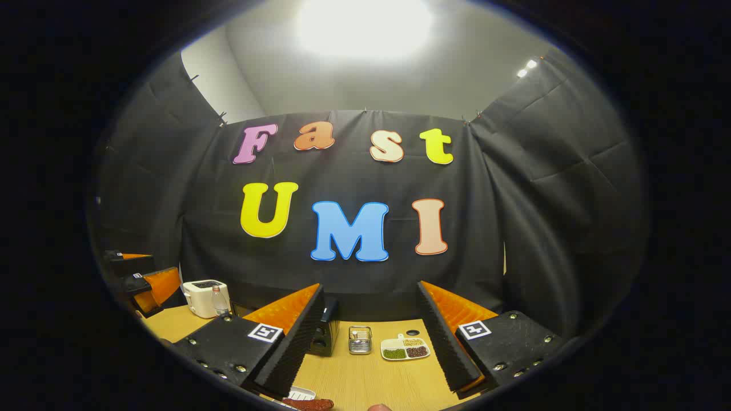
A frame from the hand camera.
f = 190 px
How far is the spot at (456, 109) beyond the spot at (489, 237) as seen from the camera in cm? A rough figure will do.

37 cm

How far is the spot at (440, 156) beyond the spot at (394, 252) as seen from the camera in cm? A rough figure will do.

16 cm

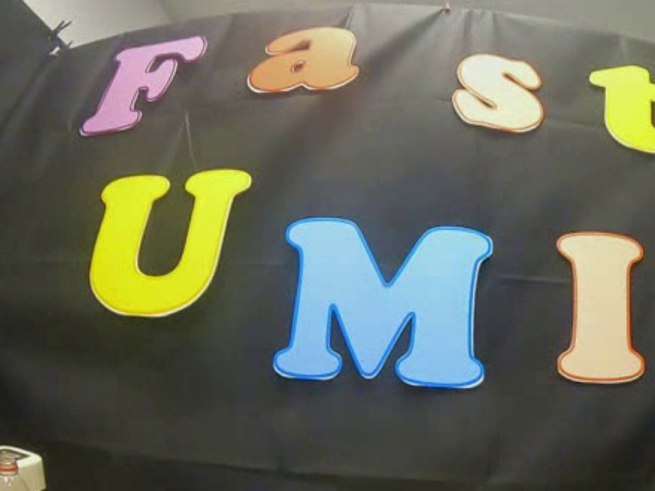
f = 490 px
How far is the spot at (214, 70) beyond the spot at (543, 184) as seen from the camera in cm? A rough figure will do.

21 cm

